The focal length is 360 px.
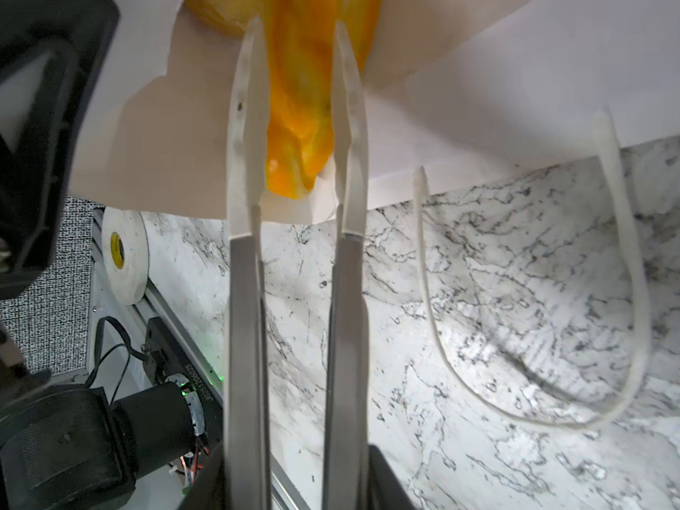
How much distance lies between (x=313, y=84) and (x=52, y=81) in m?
0.10

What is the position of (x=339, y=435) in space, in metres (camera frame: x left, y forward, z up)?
(0.001, 0.078, -0.036)

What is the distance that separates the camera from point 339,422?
7.8 cm

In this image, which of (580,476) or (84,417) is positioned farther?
(84,417)

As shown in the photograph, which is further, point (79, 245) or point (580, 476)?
point (79, 245)

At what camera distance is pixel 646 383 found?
13.2 cm

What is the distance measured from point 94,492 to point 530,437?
0.27 meters

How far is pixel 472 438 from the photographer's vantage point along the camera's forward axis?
6.69 inches

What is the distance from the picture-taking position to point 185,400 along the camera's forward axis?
30.7 cm

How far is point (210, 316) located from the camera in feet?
1.00

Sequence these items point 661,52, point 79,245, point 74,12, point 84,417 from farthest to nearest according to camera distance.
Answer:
point 79,245, point 84,417, point 661,52, point 74,12

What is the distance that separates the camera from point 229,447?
73mm

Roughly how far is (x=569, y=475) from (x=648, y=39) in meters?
0.14

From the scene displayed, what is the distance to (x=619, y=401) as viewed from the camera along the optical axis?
0.14 meters

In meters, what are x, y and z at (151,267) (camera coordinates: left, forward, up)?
(0.206, 0.374, -0.012)

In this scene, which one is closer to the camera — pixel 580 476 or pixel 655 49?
pixel 655 49

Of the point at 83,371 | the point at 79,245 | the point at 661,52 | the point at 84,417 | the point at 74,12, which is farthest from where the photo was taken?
the point at 83,371

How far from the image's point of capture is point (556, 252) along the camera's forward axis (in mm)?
144

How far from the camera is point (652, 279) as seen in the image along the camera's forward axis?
5.09 inches

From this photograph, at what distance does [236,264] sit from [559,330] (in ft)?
0.41

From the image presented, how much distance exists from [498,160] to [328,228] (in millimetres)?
94

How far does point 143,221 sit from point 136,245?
26 millimetres

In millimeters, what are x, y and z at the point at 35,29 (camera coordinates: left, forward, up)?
(59, 64, 41)
